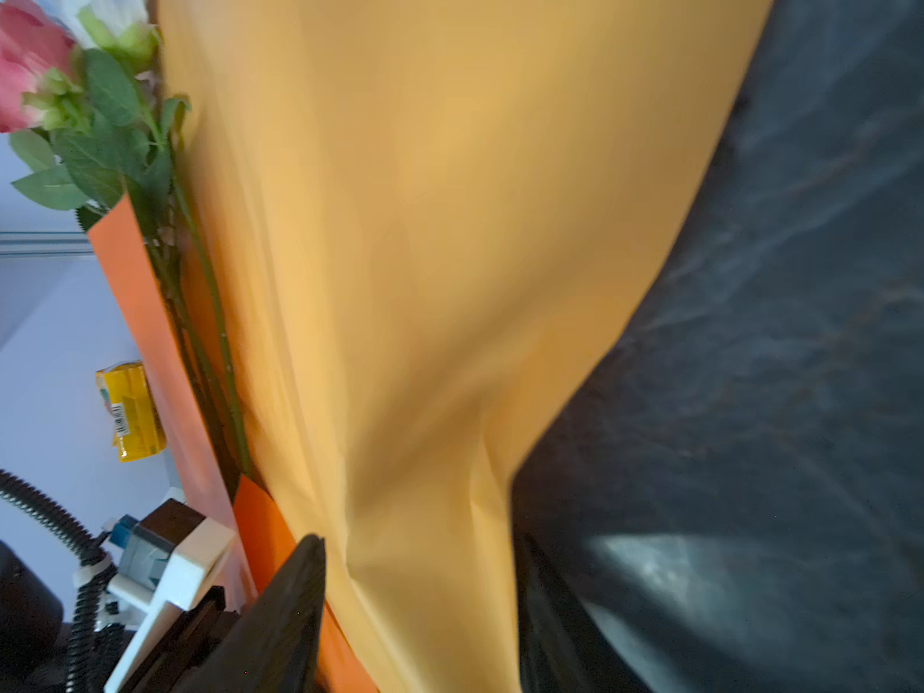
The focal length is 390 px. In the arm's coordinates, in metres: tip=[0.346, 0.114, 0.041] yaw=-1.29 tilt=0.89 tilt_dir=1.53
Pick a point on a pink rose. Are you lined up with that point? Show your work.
Pink rose: at (18, 44)
Where the gripper would land if lowered straight down: (468, 516)
Error right in the picture ≈ -0.337 m
Error up in the picture ≈ 0.193 m
Picture right, in the arm's axes = (cos(yaw), sin(yaw)) = (cos(-1.29), sin(-1.29)) = (0.277, -0.961)
Picture up, in the arm's axes = (-sin(yaw), cos(yaw)) = (0.961, 0.277)
Move = error right × picture right + error up × picture up = -0.337 × (0.277, -0.961) + 0.193 × (0.961, 0.277) = (0.092, 0.377) m
Goal = tip + move = (0.346, 0.114) + (0.092, 0.377) = (0.438, 0.491) m
Length of the move = √(0.092² + 0.377²) = 0.388 m
Lined up (within 0.02 m)? 0.388 ≥ 0.02, so no
